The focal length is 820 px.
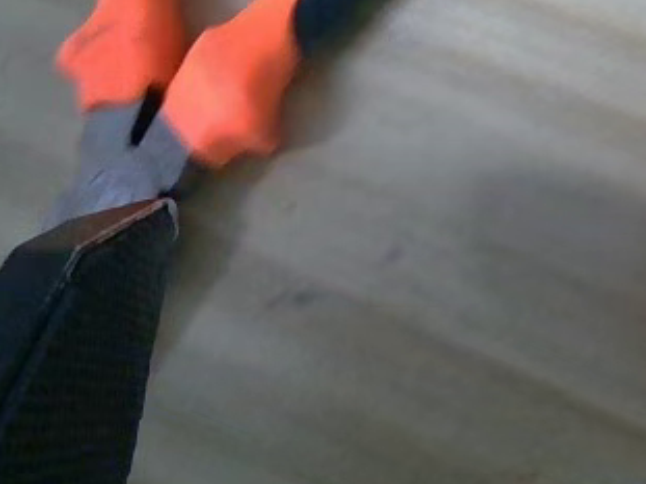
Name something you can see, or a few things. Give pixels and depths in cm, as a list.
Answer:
- pliers (235, 73): 13.7 cm

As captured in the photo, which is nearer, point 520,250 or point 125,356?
point 125,356

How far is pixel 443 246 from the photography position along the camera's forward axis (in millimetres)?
144

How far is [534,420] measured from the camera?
0.445ft

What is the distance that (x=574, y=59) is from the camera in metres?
0.144

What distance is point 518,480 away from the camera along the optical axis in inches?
5.32

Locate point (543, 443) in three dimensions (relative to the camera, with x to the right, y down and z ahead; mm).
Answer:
(36, 33, 135)

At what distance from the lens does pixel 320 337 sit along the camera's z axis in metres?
0.145

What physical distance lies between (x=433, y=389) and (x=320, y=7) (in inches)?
2.69

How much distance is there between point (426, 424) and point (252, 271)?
0.041m

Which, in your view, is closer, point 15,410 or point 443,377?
point 15,410

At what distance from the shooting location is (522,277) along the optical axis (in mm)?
140

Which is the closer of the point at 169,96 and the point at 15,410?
the point at 15,410

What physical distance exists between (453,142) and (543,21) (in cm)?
2.8

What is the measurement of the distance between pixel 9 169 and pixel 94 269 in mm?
97

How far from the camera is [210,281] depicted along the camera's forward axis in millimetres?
151

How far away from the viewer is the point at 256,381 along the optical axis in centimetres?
14.6

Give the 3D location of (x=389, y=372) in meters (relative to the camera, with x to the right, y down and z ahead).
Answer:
(0.012, 0.022, 0.142)
